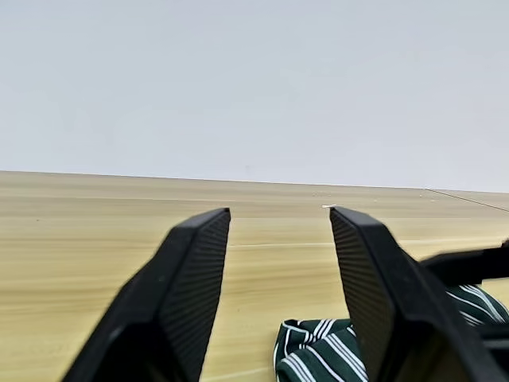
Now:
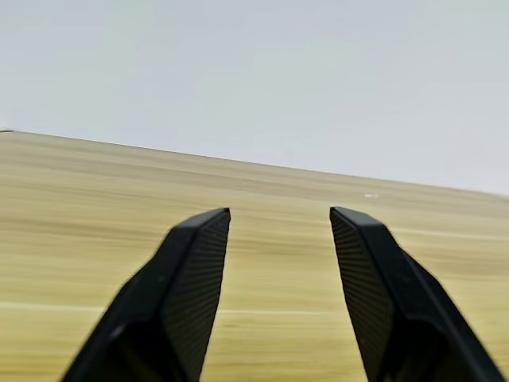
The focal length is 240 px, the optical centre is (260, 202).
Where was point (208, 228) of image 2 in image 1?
on the gripper
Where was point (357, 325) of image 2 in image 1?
on the gripper
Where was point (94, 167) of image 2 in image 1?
[11, 215]
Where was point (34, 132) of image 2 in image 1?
out of view
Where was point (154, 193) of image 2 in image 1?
[81, 240]
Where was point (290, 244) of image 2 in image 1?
[235, 283]
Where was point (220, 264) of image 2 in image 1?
on the gripper
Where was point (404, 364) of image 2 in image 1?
on the gripper
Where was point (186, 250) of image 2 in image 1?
on the gripper
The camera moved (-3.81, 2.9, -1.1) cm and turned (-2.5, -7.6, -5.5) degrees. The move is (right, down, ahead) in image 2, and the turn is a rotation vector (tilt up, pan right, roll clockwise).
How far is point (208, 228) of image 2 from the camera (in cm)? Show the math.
Match in image 1: it moves with the camera, so can't triangulate
Depth ≈ 7.6 cm
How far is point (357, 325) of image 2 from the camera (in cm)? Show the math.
Match in image 1: it moves with the camera, so can't triangulate
Depth ≈ 7.2 cm
